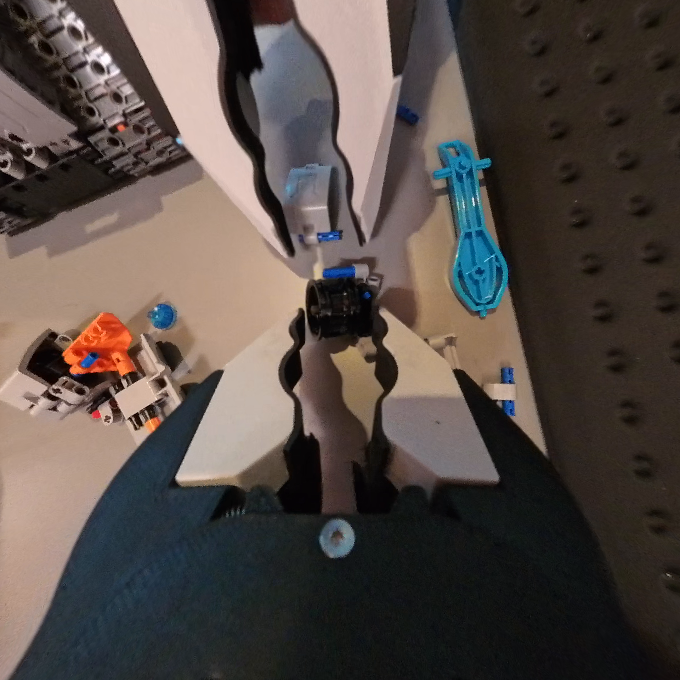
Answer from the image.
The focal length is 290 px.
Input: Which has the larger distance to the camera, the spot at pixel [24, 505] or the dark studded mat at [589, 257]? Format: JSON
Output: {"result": "spot at pixel [24, 505]"}
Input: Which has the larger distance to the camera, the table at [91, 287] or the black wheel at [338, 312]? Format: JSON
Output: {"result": "table"}
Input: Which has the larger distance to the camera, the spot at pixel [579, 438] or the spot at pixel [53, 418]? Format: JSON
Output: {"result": "spot at pixel [53, 418]"}
